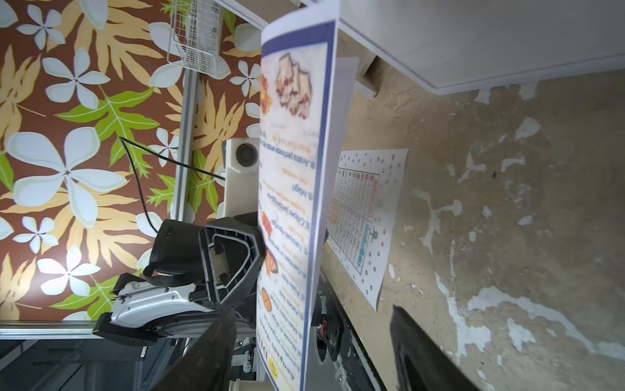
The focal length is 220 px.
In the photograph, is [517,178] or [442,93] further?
[442,93]

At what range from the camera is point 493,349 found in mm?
157

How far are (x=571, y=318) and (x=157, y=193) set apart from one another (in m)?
0.813

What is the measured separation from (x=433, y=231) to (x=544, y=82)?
13.3cm

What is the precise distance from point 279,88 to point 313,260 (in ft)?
0.241

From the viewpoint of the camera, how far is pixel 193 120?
0.642 m

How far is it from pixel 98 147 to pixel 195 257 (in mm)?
612

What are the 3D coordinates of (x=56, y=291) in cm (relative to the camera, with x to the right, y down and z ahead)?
(-73.1, 25.8, 62.8)

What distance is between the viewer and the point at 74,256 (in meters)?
0.628

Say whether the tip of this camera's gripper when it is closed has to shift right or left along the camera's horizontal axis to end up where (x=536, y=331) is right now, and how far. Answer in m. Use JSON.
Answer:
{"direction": "right", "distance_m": 0.138}

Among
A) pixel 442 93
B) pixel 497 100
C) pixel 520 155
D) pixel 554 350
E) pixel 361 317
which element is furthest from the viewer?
pixel 361 317

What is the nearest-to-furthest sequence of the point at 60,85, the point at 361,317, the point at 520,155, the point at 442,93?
1. the point at 520,155
2. the point at 442,93
3. the point at 361,317
4. the point at 60,85

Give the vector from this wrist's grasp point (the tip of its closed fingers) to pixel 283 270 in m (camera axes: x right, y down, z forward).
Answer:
(-0.016, -0.011, 0.029)

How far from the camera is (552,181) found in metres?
0.135

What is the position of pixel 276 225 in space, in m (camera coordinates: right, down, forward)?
(-0.020, 0.016, 0.124)

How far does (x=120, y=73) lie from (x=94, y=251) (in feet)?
1.569

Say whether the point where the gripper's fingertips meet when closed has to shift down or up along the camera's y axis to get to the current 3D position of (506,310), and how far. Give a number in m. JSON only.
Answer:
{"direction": "down", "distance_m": 0.024}

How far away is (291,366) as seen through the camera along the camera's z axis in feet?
0.428

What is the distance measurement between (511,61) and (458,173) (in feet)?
0.280

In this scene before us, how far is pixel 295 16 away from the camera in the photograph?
83 mm

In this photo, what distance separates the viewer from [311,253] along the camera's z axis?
0.101 metres

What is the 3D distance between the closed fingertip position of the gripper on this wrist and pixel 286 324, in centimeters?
4.3

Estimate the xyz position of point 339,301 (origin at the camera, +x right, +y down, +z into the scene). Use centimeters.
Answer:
(5.6, 19.7, 43.4)

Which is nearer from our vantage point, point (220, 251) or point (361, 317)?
point (220, 251)

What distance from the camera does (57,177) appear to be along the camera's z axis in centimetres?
59.7

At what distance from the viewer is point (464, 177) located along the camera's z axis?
19.5 centimetres

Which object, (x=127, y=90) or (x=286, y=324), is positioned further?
(x=127, y=90)
